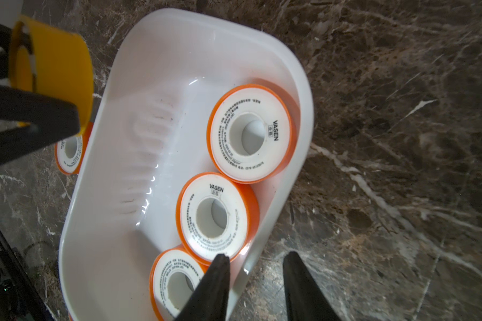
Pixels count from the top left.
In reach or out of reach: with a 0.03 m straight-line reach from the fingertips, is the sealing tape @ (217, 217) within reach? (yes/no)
No
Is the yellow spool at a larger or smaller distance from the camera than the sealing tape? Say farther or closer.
closer
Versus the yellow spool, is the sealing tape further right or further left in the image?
right
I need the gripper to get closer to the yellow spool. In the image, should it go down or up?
up
